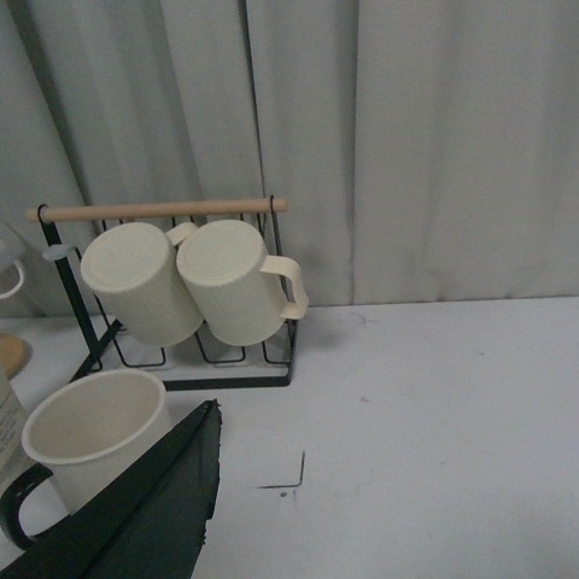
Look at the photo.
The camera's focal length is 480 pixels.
Input: What vertical offset, in the gripper frame, lies between the milk and the gripper's approach axis? Give it in cm. Count up as positive.
Output: -20.9
Input: Please estimate how far the cup at (230, 276) lies ahead of the gripper tips along its pointing axis. Give it in cm.
Output: 26.8
Input: What's the remaining forward stroke to the milk? Give it in cm.
Output: 16.5
Input: is the gripper right of the milk
Output: yes
Input: Exercise: find the lateral displacement from the fingertips to the cup at (230, 276). Give it in cm. Count left as positive.
Output: 11.2
